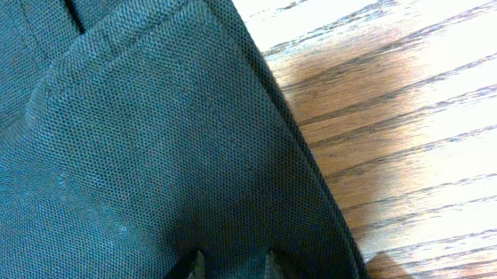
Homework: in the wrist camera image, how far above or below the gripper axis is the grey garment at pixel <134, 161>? Up by 3.3 cm
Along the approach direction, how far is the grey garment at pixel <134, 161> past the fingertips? 0.9 cm
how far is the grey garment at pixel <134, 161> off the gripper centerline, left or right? Left by 3.1 cm
